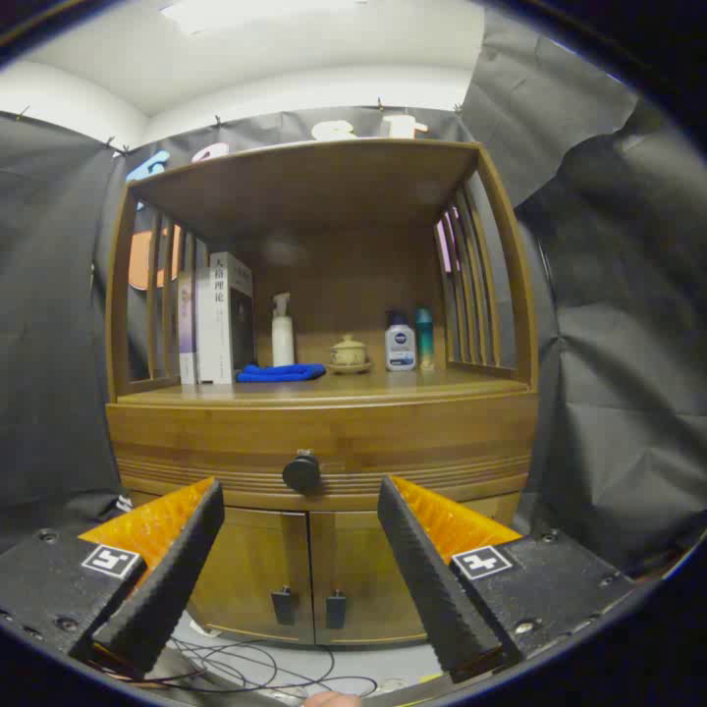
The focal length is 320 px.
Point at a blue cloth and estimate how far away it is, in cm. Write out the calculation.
Location: (279, 374)
Endpoints: (239, 373), (323, 373)
Apparent size = 323 - 239 = 84 px
Actual size ≈ 15.8 cm
Depth = focal length * actual size / apparent size = 320 * 15.8 / 84 = 60.2 cm
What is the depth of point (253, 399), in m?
0.335
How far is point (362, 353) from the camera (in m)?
0.616
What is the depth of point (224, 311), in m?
0.556
